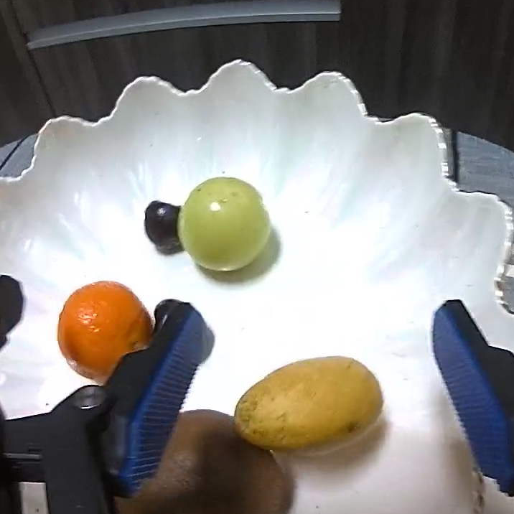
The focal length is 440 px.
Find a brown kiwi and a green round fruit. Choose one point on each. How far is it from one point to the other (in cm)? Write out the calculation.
Brown kiwi: at (212, 484), depth ≈ 11.8 cm
Green round fruit: at (224, 224), depth ≈ 20.9 cm
Gap across the image ≈ 8.0 cm
Depth gap = 20.9 − 11.8 = 9.1 cm
Total distance = √(gap across the image² + depth gap²) = √(8.0² + 9.1²) = 12.1 cm
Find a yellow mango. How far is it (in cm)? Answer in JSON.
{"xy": [308, 403], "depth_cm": 13.4}
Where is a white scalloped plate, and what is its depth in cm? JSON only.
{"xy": [382, 215], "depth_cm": 22.7}
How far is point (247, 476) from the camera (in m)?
0.123
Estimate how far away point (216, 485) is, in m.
0.118
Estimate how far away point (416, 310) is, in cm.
19.7
